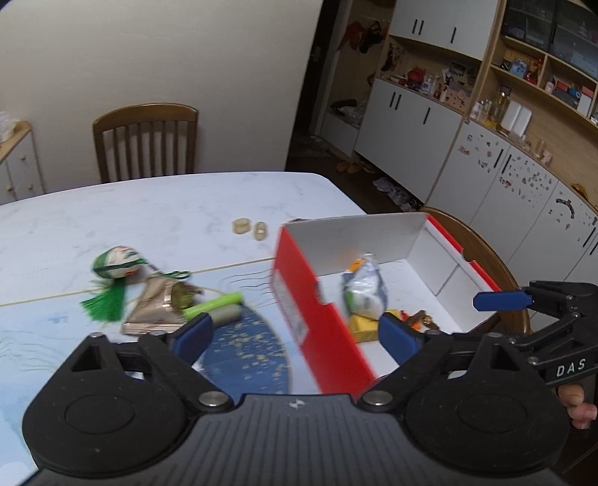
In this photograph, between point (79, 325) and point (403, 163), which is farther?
point (403, 163)

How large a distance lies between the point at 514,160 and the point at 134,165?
2.154 m

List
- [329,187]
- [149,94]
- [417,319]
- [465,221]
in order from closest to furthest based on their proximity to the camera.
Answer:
[417,319] → [329,187] → [149,94] → [465,221]

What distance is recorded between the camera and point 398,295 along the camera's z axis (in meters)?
0.440

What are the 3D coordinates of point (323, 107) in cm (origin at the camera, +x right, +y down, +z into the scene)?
(30.5, -162.5, 294.0)

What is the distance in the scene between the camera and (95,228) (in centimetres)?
40.6

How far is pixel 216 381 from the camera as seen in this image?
280mm

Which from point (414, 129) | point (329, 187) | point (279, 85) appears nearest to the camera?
point (329, 187)

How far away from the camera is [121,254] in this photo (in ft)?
1.043

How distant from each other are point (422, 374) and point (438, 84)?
8.904 feet

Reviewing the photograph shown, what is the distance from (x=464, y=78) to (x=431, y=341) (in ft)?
8.520

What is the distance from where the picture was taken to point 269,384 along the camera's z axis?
0.957 feet

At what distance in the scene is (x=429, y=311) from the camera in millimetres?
424

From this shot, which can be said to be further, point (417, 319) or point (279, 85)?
point (279, 85)

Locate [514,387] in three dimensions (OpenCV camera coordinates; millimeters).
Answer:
(55, 35, 49)

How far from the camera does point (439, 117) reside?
1.767 m

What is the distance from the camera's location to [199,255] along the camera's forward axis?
420 mm

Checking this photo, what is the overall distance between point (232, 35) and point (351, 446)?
1311mm

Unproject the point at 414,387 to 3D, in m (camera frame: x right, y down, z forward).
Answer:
(0.031, 0.036, 0.062)

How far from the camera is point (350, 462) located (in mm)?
38

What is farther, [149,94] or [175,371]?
[149,94]

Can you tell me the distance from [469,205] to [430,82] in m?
1.256

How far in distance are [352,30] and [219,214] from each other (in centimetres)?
301.9
